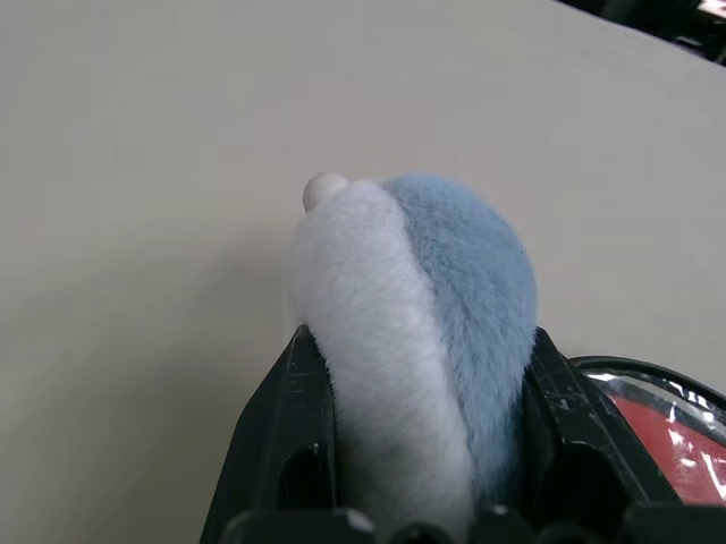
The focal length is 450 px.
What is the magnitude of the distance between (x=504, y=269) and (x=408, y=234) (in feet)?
0.055

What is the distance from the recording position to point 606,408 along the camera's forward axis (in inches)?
2.50

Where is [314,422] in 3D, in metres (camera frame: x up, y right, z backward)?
(-0.020, -0.007, -0.062)

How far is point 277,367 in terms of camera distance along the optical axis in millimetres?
71

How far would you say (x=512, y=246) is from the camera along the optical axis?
0.077 metres

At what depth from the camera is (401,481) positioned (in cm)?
6.5

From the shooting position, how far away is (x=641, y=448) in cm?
6.0

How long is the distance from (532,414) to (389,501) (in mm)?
25

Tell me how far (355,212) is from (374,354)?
0.027 m

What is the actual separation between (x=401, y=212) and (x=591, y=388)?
1.62 inches

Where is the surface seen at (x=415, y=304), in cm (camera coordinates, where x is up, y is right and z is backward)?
(-0.5, 0.8, -6.9)

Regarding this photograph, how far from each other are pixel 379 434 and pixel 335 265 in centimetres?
2.8

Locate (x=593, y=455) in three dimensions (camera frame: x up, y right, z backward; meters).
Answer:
(-0.024, 0.031, -0.059)

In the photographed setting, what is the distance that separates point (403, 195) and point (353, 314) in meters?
0.025

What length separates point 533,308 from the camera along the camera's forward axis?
2.93 inches

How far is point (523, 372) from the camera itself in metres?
0.069

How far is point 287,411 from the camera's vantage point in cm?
6.3

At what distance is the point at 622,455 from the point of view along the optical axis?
0.059 m
